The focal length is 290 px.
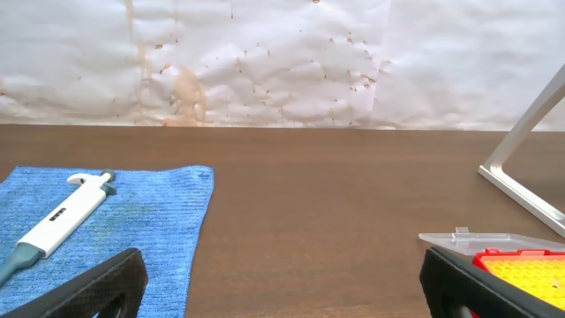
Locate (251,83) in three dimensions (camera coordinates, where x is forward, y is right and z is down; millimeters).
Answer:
(587, -51, -156)

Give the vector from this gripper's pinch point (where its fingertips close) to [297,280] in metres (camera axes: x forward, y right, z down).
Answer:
(0.196, 0.021, 0.088)

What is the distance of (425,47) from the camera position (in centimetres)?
58.3

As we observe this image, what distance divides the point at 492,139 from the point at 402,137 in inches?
8.47

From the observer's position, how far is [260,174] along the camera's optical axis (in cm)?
46.1

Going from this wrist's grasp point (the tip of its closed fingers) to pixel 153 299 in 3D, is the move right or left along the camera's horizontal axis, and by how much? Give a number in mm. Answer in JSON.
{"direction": "left", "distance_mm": 114}

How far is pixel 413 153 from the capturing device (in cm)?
55.7

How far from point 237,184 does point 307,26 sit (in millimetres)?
334

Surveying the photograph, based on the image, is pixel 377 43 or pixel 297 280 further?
pixel 377 43

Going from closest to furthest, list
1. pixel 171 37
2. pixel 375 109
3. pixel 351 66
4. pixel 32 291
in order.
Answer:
1. pixel 32 291
2. pixel 171 37
3. pixel 351 66
4. pixel 375 109

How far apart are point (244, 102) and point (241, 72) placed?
62mm

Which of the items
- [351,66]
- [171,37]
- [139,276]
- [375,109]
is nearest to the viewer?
[139,276]

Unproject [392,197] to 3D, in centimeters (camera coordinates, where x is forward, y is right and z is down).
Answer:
(42.6, 17.4, 5.6)

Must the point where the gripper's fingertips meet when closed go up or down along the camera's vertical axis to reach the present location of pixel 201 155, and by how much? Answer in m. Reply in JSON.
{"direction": "up", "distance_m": 0.044}

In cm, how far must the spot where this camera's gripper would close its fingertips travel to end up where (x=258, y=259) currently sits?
23.0

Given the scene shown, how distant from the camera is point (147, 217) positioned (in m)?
0.36

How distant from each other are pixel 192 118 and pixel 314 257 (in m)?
0.42

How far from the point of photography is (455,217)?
39.2cm

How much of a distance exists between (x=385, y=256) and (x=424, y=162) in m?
0.27

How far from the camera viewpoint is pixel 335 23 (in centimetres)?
54.8

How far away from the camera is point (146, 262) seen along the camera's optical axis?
0.30 m

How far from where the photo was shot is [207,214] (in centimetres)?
37.2

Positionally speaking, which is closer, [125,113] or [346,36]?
[346,36]

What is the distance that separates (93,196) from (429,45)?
2.143 ft

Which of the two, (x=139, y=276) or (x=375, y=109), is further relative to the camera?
(x=375, y=109)

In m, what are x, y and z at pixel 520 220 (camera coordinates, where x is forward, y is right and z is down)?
(0.395, 0.341, 0.084)

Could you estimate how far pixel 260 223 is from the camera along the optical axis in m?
0.36
